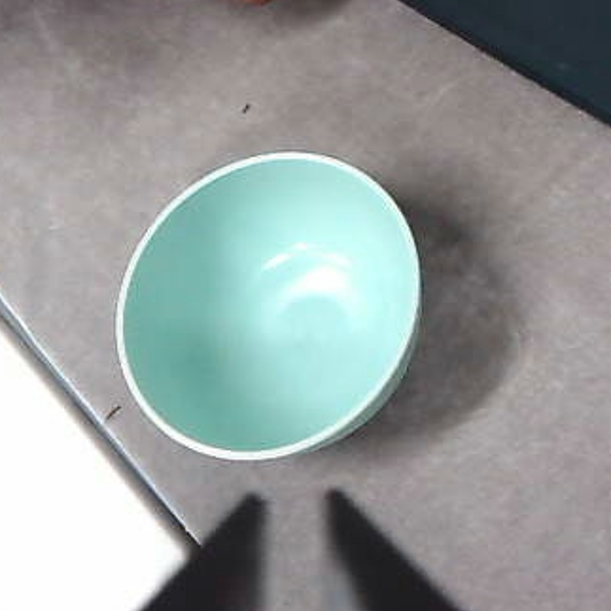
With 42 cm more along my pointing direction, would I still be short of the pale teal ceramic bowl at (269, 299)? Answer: No
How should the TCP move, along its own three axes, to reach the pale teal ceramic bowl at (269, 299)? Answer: Left: 1.0 cm, down: 5.5 cm, forward: 24.3 cm
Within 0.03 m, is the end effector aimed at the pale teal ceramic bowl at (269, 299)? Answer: No
